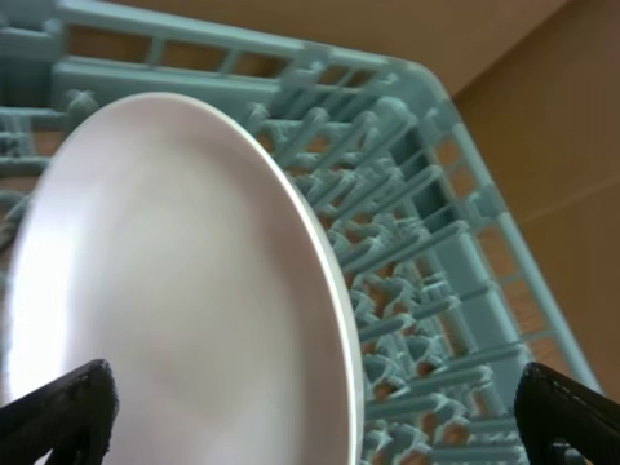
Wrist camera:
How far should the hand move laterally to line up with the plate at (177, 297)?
Left: 5.1 centimetres.
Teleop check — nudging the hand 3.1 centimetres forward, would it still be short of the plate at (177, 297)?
Yes.
